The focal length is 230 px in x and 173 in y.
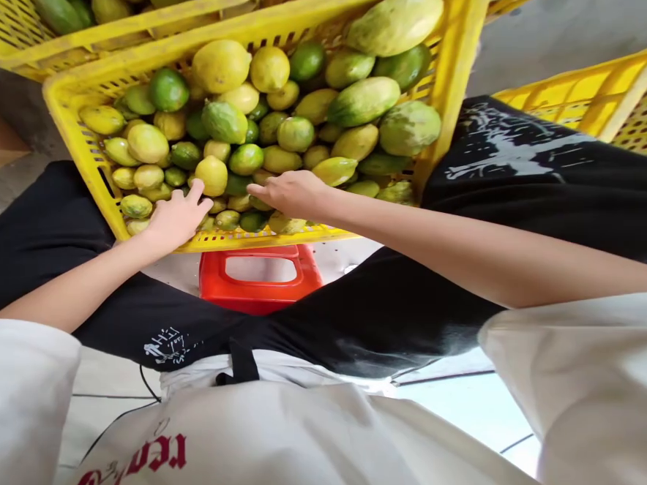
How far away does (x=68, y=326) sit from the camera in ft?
0.471

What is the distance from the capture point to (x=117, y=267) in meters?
0.179

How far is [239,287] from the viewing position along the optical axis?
1.448 feet

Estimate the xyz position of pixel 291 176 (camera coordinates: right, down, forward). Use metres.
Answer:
(-0.037, -0.109, 0.300)

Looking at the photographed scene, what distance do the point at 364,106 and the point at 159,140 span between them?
0.867 feet

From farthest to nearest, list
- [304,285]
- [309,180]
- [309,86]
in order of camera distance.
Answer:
[304,285] → [309,86] → [309,180]

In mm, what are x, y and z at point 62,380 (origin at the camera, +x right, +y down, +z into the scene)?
(-187, 146, 107)

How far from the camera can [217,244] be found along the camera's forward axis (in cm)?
36.6

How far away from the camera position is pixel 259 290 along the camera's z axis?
45.2 centimetres

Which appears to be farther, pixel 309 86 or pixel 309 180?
pixel 309 86

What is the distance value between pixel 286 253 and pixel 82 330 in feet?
1.530

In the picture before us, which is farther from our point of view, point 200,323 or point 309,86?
point 309,86

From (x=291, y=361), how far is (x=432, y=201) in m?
0.303

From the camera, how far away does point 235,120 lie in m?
0.277

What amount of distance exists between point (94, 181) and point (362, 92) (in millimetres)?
386

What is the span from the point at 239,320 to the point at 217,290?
104 millimetres

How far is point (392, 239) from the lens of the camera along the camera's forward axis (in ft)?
0.804

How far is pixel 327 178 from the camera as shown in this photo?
0.354 metres

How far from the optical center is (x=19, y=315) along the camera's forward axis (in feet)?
0.379

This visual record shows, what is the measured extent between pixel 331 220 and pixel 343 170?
0.135 meters

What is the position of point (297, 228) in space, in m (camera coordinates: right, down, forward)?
(-0.039, -0.030, 0.386)

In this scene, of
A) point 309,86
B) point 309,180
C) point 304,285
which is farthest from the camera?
point 304,285
